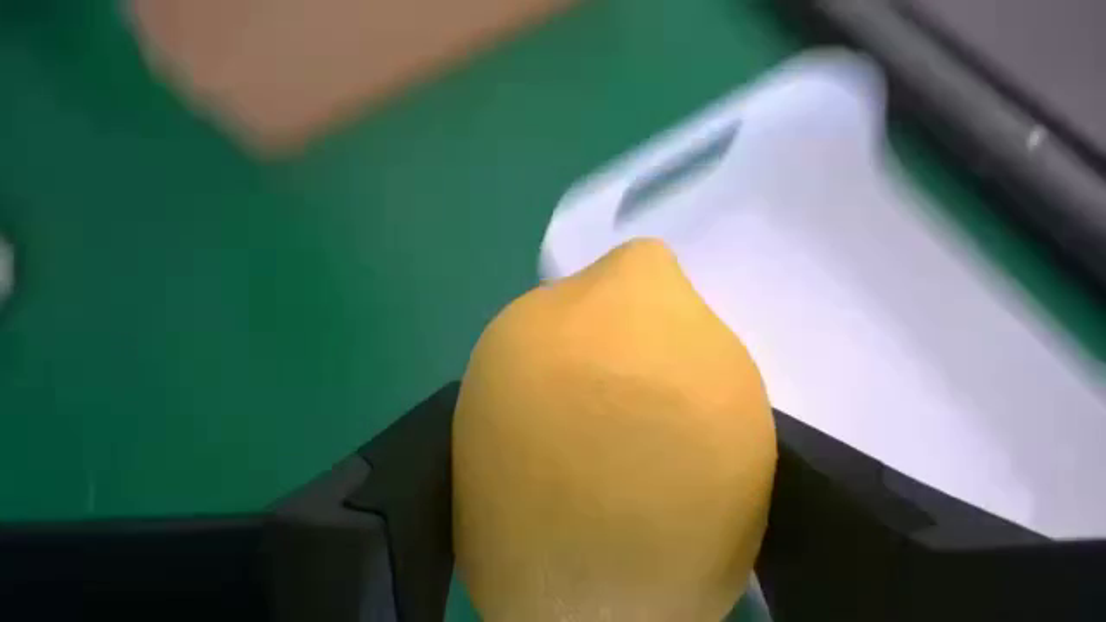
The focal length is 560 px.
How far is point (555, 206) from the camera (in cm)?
28.1
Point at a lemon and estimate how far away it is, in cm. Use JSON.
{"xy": [614, 453], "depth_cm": 6.9}
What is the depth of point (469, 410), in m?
0.079
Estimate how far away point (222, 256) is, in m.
0.277
